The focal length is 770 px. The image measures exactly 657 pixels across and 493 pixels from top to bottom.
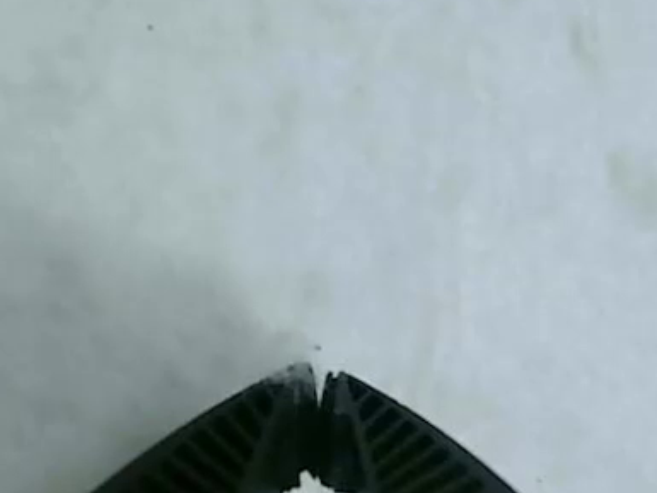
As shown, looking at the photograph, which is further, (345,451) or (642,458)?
(642,458)

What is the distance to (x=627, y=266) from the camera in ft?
0.53

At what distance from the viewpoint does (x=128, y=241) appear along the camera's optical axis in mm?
132

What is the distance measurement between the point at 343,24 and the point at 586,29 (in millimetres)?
53

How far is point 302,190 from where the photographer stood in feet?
0.46

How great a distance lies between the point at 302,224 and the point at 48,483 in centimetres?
6.1

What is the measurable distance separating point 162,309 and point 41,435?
0.03 metres

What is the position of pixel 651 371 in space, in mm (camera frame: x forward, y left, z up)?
(163, -69, -27)

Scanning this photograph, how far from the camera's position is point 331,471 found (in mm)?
119

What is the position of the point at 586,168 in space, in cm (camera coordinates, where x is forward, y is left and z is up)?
(15.9, -5.4, 1.6)

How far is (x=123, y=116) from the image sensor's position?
13.3 centimetres

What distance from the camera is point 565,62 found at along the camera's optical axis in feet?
0.52

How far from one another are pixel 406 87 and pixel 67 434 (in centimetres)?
8.7

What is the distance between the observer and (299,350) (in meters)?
0.14

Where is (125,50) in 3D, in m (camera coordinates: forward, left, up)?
(0.132, 0.034, 0.033)

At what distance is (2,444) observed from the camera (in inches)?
4.88

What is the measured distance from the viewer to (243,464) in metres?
0.10

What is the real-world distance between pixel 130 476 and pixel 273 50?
0.08m

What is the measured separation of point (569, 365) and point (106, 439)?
9.1 cm
